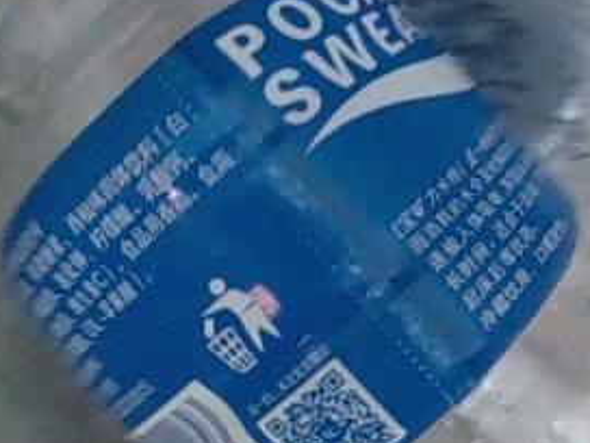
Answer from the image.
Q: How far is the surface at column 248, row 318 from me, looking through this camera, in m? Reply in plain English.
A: The distance between the lens and the surface at column 248, row 318 is 0.085 meters.
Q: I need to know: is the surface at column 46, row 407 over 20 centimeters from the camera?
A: Nope
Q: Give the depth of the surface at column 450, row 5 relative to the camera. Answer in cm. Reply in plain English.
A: Relative to the camera, the surface at column 450, row 5 sits at a depth of 11.9 centimeters.
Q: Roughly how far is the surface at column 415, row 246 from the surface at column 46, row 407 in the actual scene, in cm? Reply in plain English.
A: The direct distance between the surface at column 415, row 246 and the surface at column 46, row 407 works out to 7.1 centimeters.
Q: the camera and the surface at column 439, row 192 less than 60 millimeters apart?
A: Nope
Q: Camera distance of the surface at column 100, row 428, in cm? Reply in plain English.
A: From where the picture was taken, the surface at column 100, row 428 is about 13.3 centimeters away.
